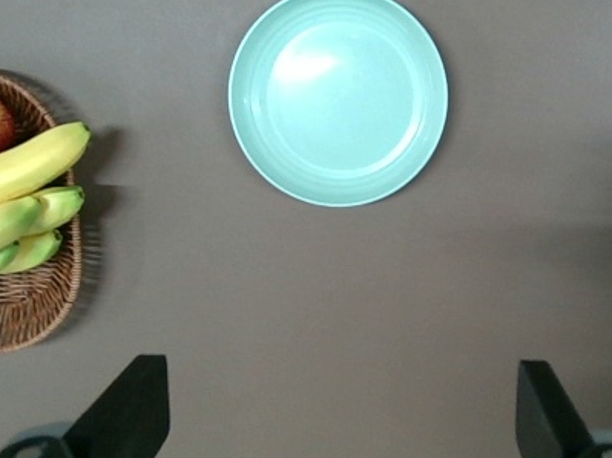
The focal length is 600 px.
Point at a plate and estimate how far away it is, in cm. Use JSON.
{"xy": [336, 77], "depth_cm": 54.9}
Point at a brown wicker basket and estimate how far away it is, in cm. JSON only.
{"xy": [2, 314], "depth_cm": 59.1}
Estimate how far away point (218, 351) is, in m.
0.599
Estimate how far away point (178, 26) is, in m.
0.553
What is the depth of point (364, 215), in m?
0.572
